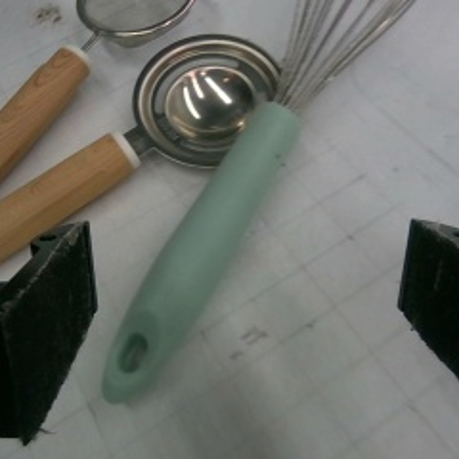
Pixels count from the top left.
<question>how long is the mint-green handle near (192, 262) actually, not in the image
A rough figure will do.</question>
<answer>13 cm</answer>
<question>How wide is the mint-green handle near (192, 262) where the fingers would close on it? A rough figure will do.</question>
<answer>2 cm</answer>
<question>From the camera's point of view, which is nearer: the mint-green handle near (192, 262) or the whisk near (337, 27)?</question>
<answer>the mint-green handle</answer>
